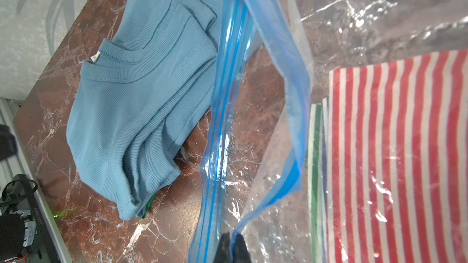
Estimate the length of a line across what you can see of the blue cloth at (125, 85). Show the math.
Physical size ≈ 17.0 cm
Edge pixels: (82, 67), (200, 118)
Size in the image = √((200 - 82)² + (118 - 67)²) = 129 px
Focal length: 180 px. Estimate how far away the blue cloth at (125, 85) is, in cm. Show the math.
Distance from the camera = focal length × physical size / size in the image = 180 × 17.0 / 129 = 23.7 cm
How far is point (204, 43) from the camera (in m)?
0.209
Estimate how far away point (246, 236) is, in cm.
19.0
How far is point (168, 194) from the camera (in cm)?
23.1
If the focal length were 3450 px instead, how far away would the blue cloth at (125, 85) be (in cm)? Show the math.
Distance from the camera = focal length × physical size / size in the image = 3450 × 17.0 / 129 = 454.7 cm
